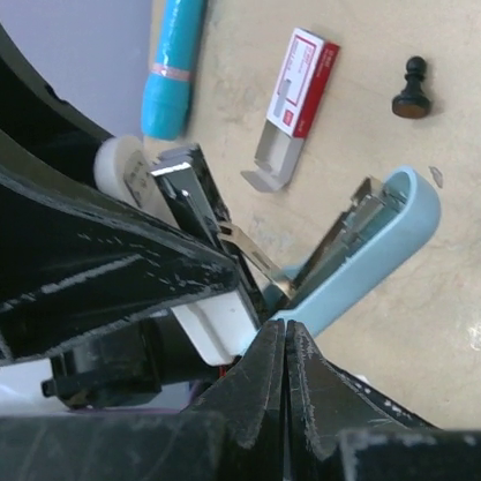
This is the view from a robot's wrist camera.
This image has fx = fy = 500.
The small box at column 310, row 57 — how long is it (centimeters)?
11.7 cm
Where along the depth axis is the bright blue pen-like tube at column 167, row 85, counting from the camera (centimeters)?
48.0 cm
